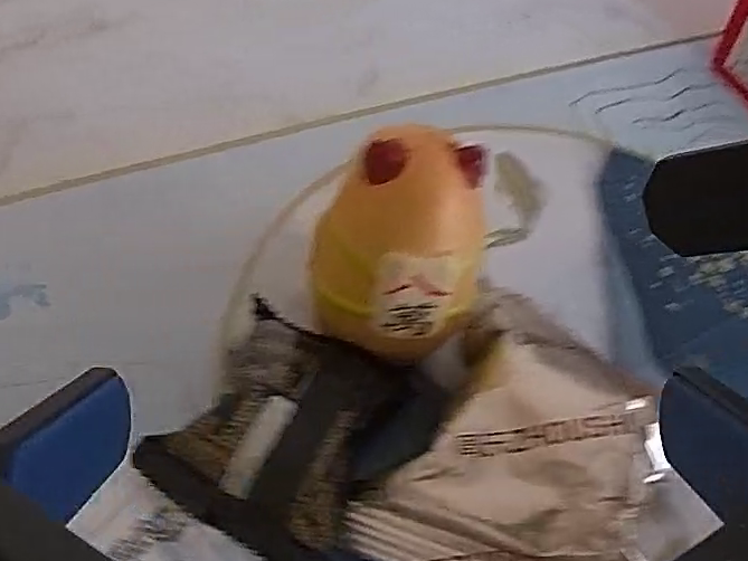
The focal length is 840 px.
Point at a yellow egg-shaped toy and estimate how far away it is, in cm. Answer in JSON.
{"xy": [397, 254], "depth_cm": 21.0}
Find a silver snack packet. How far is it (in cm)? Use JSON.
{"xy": [535, 477], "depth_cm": 20.0}
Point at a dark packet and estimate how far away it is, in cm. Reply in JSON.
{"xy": [294, 444], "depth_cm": 19.5}
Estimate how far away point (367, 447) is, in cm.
20.7
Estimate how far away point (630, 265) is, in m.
0.31
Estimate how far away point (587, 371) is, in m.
0.22
